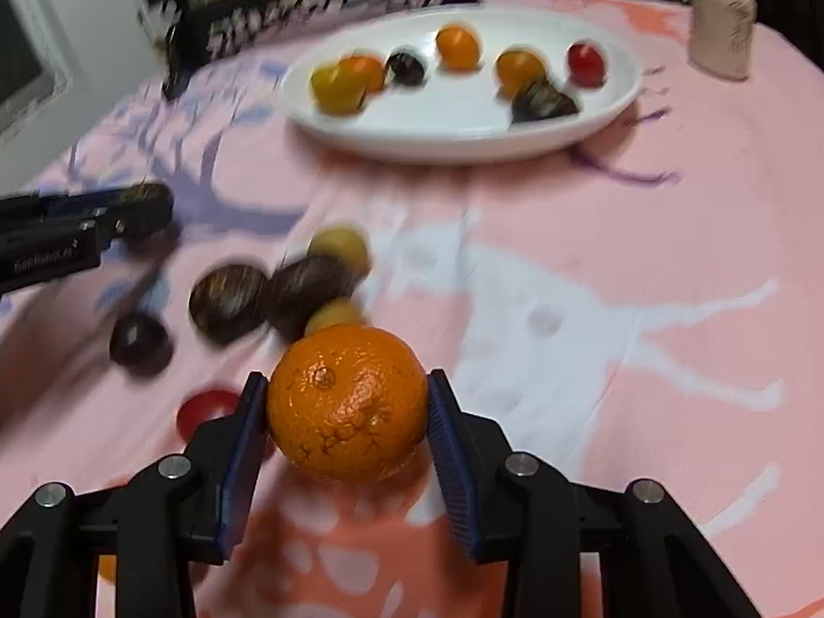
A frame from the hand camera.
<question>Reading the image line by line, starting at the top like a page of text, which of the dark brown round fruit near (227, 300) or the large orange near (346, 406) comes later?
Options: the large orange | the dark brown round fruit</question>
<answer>the large orange</answer>
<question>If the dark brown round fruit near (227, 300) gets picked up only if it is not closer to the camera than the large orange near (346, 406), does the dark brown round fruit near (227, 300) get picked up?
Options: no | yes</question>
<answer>yes</answer>
